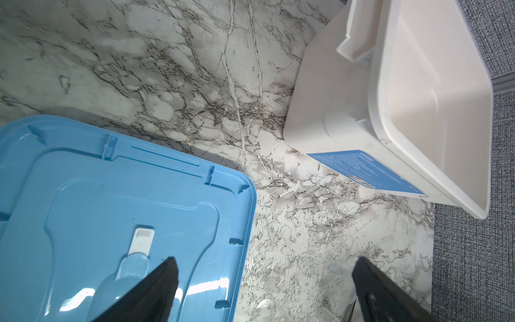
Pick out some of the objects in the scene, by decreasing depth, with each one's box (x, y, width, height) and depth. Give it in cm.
- clear plastic object: [322, 262, 35, 54], 35.5 cm
- white plastic container: [284, 0, 209, 218], 18.0 cm
- blue plastic lid: [0, 116, 256, 206], 17.5 cm

